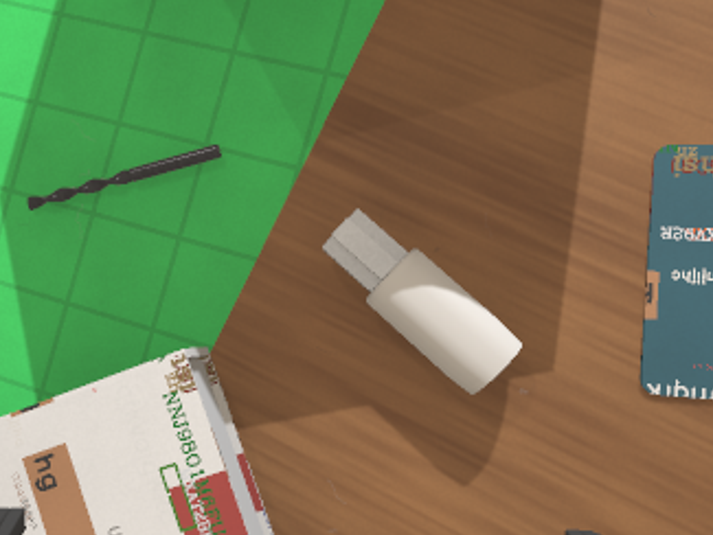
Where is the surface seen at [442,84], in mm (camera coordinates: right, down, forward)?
(18, -42, 173)

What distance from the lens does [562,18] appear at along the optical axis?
6.86 inches

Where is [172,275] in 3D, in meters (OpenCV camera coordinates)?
(-0.046, 0.002, 0.170)

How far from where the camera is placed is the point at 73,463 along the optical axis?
143mm

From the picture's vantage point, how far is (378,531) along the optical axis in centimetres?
16.4

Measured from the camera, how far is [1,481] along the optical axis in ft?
0.468

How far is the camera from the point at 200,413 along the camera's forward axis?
144 millimetres

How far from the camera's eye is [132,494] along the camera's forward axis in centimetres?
14.2

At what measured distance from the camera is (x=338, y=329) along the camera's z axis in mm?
168

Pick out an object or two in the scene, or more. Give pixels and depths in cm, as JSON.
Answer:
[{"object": "plug", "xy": [424, 303], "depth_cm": 15.5}]

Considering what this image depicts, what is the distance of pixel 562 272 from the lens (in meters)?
0.169
